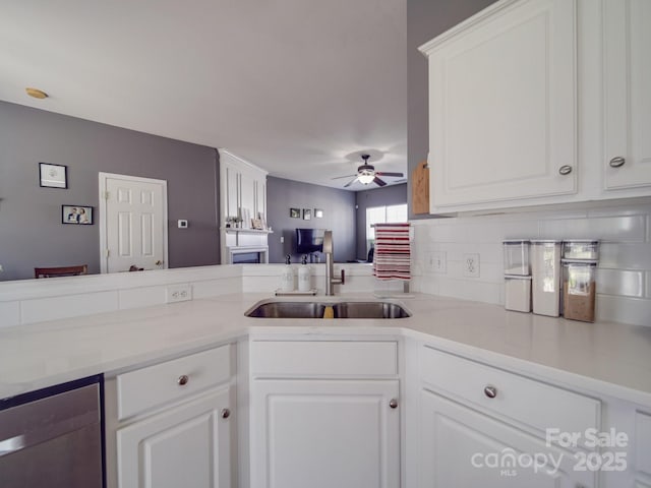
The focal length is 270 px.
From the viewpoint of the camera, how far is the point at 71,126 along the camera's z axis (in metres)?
3.31

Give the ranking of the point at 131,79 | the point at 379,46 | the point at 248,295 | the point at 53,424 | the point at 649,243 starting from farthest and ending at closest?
the point at 131,79, the point at 379,46, the point at 248,295, the point at 649,243, the point at 53,424

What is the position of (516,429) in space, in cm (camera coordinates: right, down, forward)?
(51, 50, 72)

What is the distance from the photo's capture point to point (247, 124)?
3549 mm

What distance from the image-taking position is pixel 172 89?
275cm

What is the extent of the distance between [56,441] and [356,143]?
428cm

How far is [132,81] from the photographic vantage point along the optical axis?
261 centimetres

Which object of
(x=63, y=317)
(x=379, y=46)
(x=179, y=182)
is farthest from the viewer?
(x=179, y=182)

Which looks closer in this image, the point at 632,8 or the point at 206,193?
the point at 632,8

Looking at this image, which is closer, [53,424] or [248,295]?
[53,424]

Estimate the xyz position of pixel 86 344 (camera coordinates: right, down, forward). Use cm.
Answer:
(-76, 32, 86)

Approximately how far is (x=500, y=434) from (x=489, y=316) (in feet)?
1.47

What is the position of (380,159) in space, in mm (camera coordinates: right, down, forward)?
(1034, -1584, 5047)

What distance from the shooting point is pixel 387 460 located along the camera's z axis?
100 centimetres

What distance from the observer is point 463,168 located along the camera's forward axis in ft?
3.62

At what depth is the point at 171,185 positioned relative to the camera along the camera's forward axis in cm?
410

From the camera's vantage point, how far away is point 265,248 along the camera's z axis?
5832mm

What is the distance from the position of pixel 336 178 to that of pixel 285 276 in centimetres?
515

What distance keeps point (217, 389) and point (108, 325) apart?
1.65 feet

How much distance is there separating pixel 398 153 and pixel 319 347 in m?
4.40

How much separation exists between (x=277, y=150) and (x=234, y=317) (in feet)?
12.9

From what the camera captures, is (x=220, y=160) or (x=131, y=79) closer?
(x=131, y=79)

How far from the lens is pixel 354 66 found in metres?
2.40
